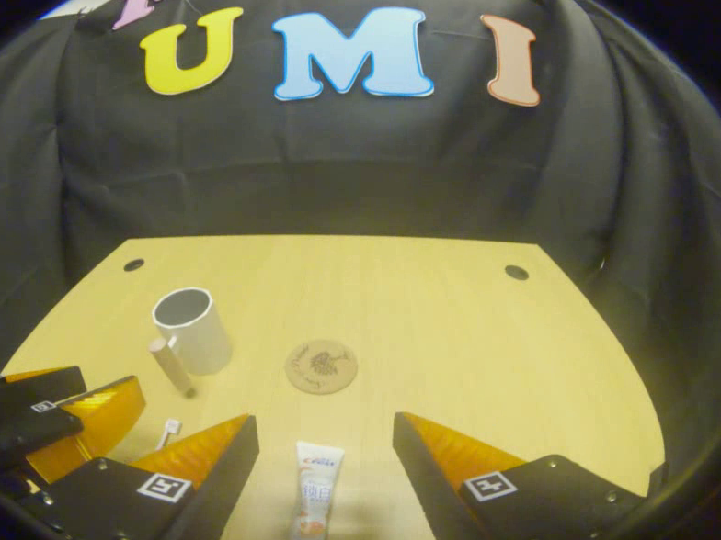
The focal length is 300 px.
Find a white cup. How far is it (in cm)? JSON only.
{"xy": [188, 326], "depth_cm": 27.5}
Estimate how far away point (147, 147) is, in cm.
62.1
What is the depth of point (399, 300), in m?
0.455
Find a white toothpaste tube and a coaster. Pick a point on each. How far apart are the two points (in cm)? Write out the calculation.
White toothpaste tube: at (319, 459), depth ~ 21.6 cm
Coaster: at (324, 363), depth ~ 34.3 cm
Offset in the image plane ~ 6.6 cm
Depth offset = 34.3 - 21.6 = 12.7 cm
Straight-line distance = sqrt(offset in the image plane**2 + depth offset**2) = sqrt(6.6**2 + 12.7**2) = 14.3 cm
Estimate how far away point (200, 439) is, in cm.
10.6
